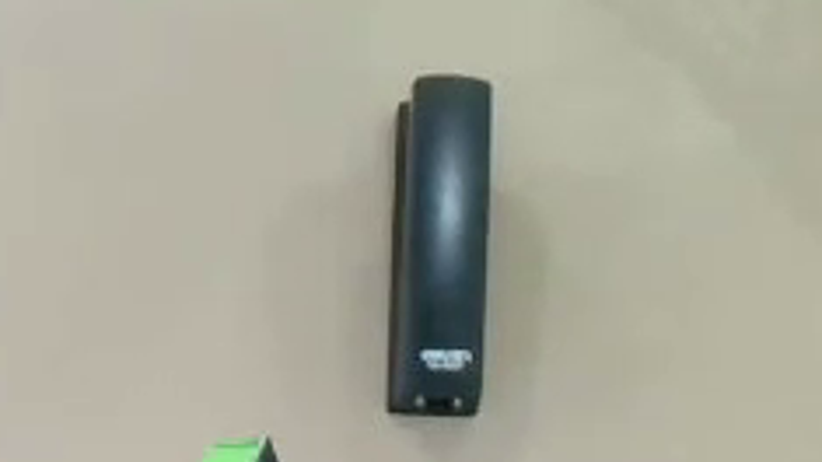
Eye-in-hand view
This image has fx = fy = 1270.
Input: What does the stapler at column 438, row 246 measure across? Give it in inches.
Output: I'd put it at 1.3 inches.
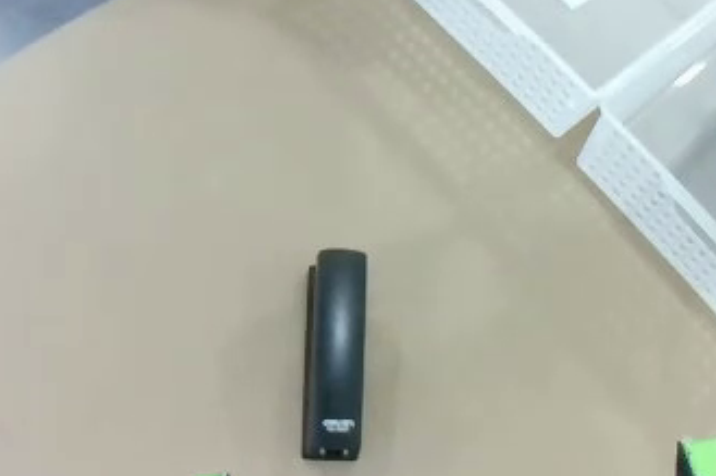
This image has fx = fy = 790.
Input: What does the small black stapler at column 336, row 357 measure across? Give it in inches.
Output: I'd put it at 1.3 inches.
